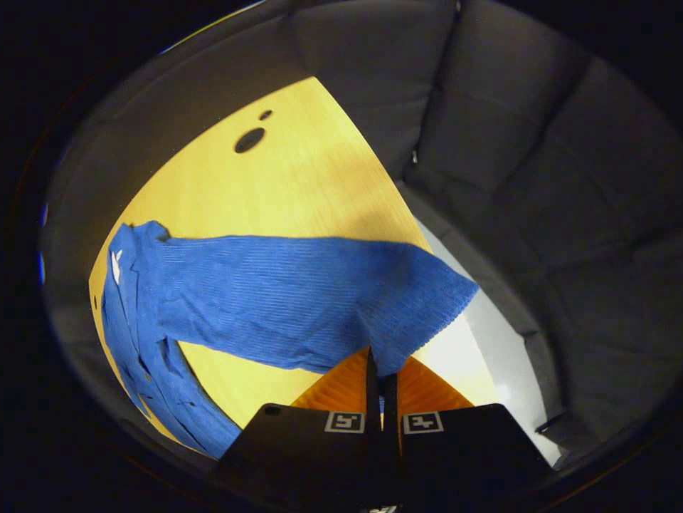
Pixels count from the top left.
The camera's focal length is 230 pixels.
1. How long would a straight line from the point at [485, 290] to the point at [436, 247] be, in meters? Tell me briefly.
Approximately 0.287 m.
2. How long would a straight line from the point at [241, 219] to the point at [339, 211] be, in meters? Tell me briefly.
Approximately 0.092 m.
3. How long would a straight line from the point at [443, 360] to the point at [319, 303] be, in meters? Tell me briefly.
Approximately 0.101 m.
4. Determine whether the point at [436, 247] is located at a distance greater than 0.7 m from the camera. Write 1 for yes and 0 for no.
1
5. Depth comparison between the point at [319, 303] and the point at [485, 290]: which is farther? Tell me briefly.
It would be the point at [485, 290].
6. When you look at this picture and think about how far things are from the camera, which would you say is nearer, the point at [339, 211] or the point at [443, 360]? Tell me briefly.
The point at [443, 360].
